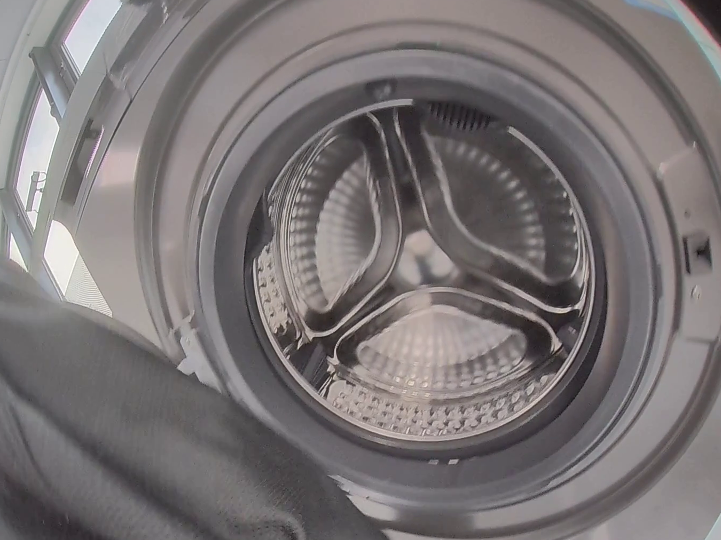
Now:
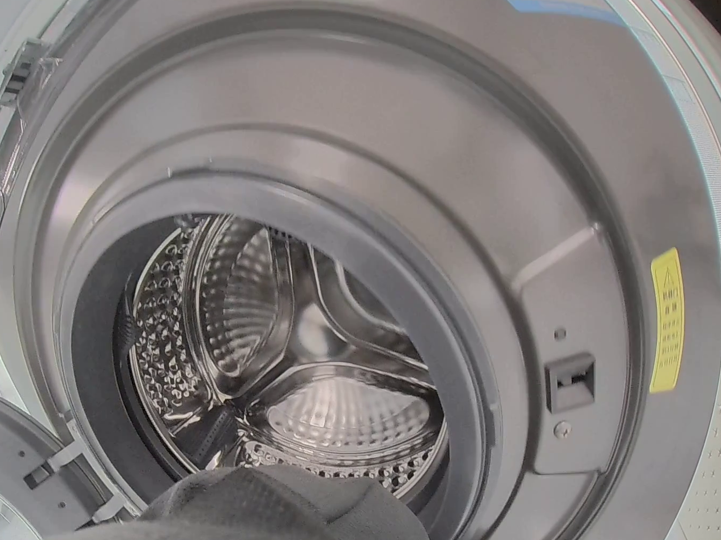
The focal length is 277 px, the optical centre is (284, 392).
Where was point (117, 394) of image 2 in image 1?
[243, 304]
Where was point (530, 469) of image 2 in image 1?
[677, 331]
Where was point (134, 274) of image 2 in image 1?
[277, 171]
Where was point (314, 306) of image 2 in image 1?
[419, 231]
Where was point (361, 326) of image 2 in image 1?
[467, 251]
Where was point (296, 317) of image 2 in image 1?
[401, 244]
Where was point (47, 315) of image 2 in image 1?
[176, 211]
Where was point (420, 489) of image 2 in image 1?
[568, 384]
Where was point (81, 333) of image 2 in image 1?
[227, 220]
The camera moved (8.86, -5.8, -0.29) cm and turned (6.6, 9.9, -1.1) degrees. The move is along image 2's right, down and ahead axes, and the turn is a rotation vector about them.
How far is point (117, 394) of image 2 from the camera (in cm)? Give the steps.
In image 1: (243, 304)
Lens distortion: too large to triangulate
Depth by eye: about 25.8 cm
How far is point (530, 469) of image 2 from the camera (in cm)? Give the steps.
In image 1: (677, 331)
Lens distortion: too large to triangulate
Depth by eye: about 10.2 cm
